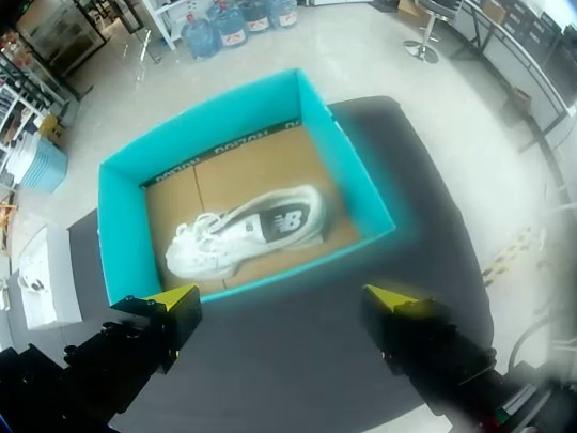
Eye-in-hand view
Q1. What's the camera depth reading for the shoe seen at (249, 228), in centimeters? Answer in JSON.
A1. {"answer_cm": 31}

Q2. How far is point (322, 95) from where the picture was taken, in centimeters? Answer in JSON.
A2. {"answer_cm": 139}

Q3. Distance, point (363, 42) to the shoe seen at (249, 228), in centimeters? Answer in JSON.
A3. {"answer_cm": 213}

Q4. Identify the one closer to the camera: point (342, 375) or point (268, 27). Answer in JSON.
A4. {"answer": "point (342, 375)"}

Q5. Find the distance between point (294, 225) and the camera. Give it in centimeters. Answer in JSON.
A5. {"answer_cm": 35}

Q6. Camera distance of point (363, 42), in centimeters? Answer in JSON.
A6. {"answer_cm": 152}

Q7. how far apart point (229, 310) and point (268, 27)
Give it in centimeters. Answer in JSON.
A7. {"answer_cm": 236}

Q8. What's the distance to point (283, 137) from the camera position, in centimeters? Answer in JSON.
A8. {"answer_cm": 44}

